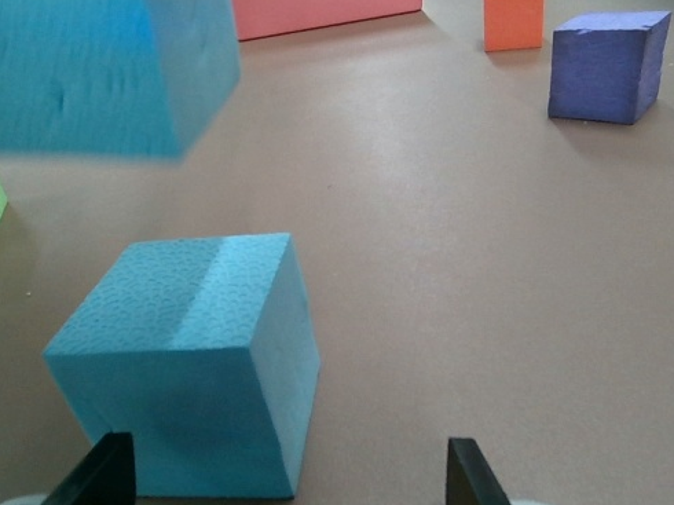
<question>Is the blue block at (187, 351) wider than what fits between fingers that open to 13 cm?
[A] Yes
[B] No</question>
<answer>[B]</answer>
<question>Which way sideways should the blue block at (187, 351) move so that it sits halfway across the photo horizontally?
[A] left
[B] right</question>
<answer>[B]</answer>
